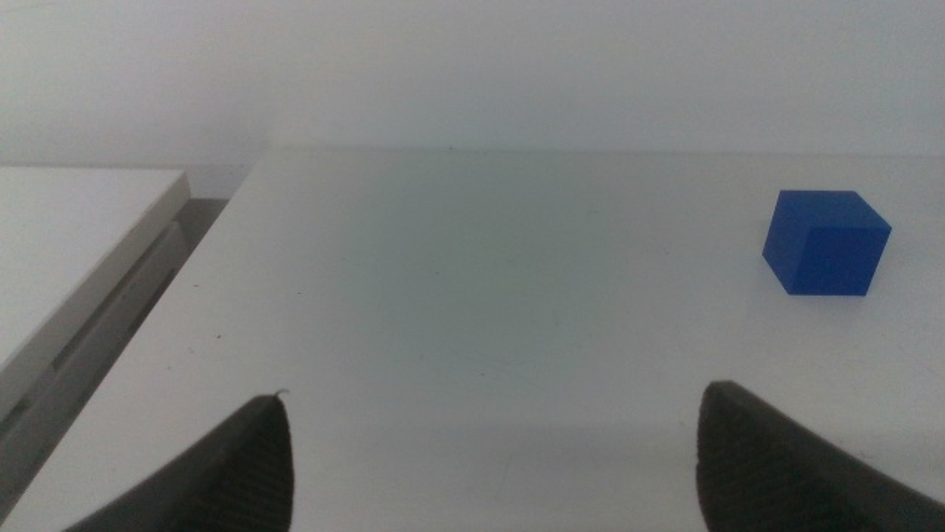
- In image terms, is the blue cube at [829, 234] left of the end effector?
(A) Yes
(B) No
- B
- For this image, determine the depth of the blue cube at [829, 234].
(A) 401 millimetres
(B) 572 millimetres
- A
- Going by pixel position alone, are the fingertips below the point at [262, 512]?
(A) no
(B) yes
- A
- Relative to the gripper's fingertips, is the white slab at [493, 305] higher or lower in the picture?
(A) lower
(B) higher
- B
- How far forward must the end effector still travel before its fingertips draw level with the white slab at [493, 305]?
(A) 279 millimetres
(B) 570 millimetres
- A
